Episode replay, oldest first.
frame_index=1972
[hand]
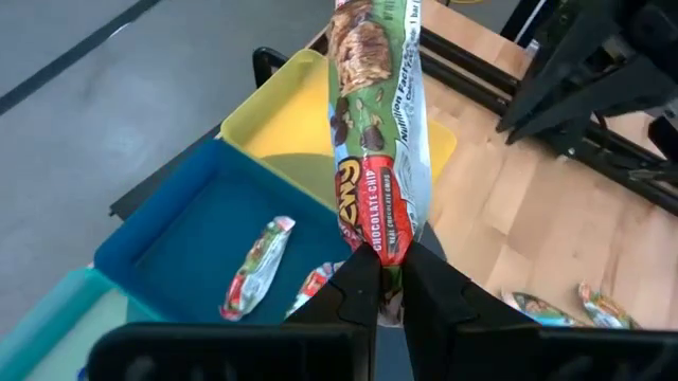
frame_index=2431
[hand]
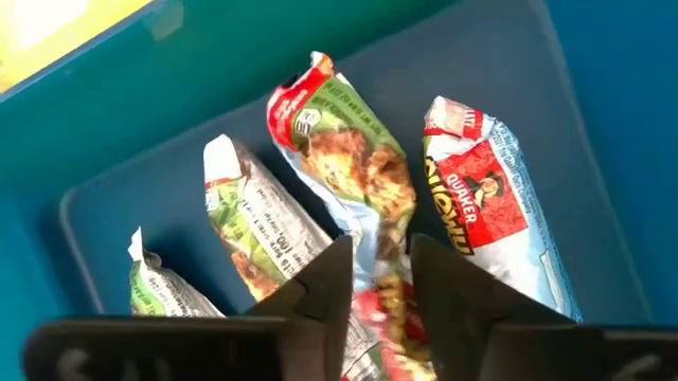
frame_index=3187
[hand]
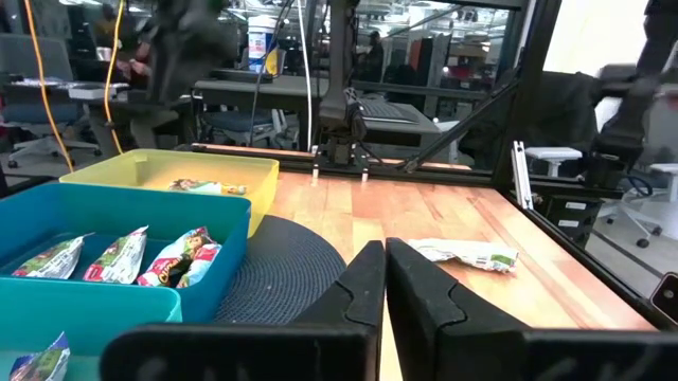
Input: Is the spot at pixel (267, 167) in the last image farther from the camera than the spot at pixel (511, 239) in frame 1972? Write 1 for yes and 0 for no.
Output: 1
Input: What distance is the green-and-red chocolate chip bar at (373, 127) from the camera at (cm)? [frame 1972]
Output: About 9.8 cm
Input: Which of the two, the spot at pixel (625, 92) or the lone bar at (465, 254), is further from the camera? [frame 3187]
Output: The spot at pixel (625, 92)
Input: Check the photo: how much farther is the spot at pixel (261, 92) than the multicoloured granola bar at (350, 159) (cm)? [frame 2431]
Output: About 3.6 cm
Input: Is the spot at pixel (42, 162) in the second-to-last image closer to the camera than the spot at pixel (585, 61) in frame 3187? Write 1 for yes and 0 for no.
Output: 1
